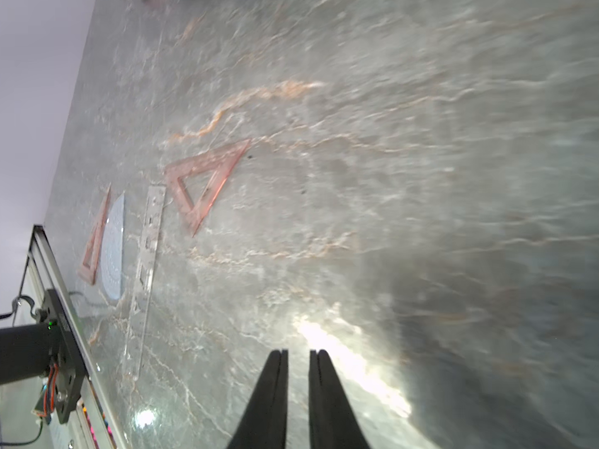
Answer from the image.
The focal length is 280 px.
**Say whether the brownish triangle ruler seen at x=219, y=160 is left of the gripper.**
Yes.

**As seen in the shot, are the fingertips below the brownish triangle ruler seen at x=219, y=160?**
Yes.

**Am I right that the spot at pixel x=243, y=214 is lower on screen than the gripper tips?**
No.

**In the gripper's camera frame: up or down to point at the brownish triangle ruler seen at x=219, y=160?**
up

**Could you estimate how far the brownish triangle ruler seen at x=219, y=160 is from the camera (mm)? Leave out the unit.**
205

